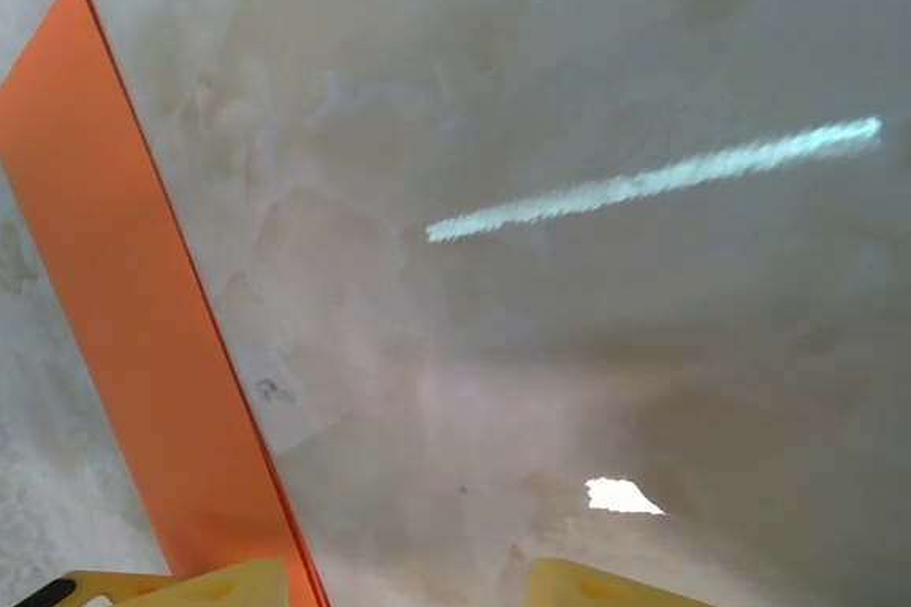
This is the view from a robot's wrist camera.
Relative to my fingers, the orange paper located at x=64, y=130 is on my left.
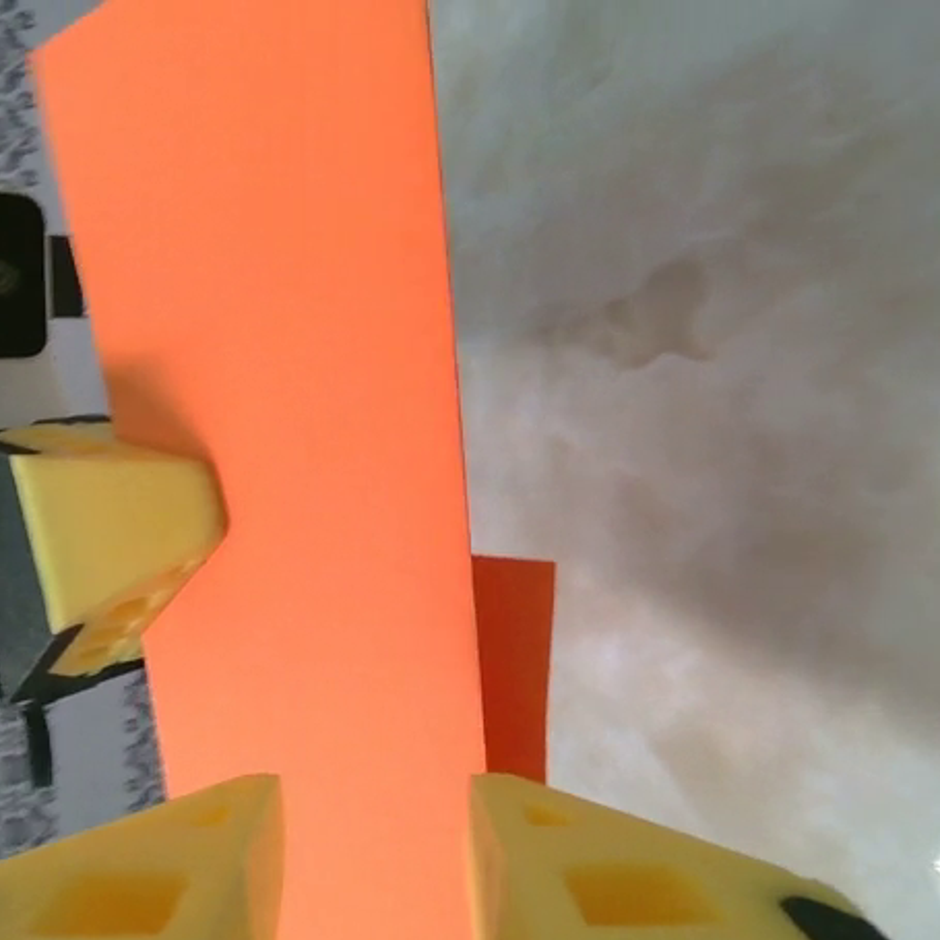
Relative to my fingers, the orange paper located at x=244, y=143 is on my left.
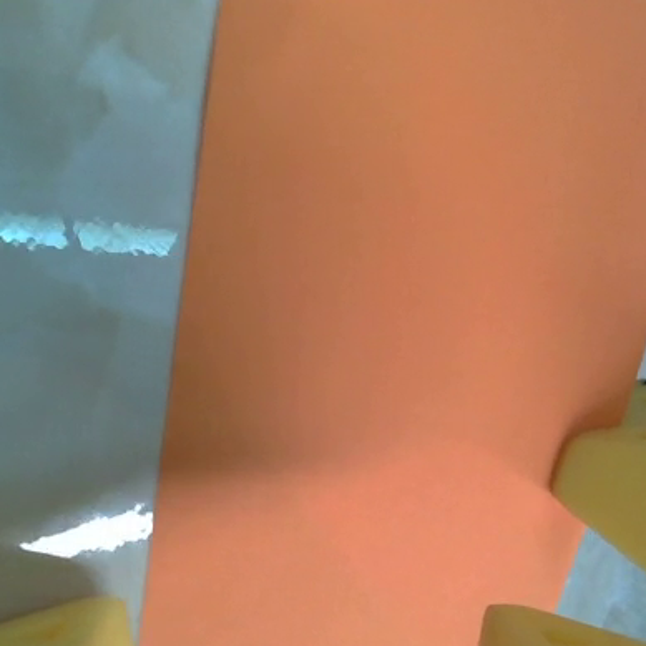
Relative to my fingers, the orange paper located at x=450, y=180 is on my right.
